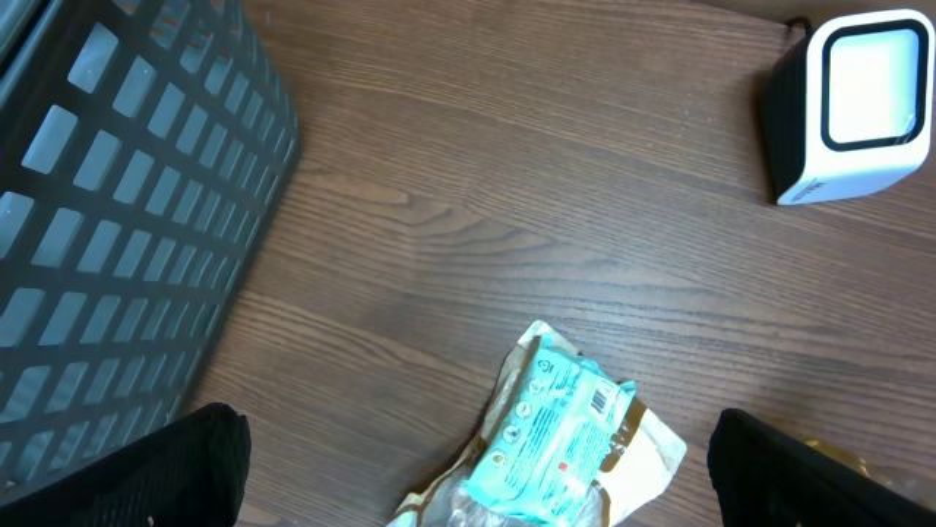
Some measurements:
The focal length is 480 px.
Say left or right: where is the snack packet seen at (x=574, y=454) relative to the gripper in the picture? -> right
Direction to move the teal packet seen at (x=534, y=473) so it's aligned with the gripper (right/left, image frame)? -> left
